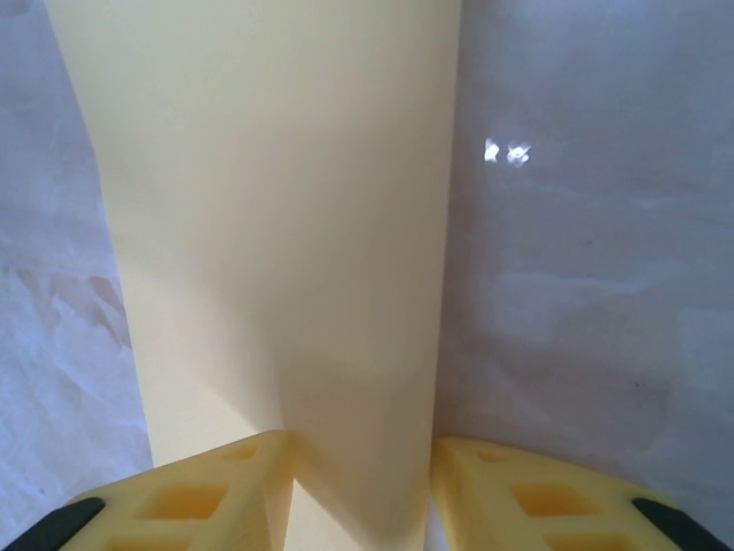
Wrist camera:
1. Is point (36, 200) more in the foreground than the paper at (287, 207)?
no
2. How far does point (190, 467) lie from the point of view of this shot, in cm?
about 7.3 cm
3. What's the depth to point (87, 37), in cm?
about 9.4 cm
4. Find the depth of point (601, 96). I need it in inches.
about 2.3 in
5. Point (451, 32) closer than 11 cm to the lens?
yes
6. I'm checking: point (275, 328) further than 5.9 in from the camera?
no
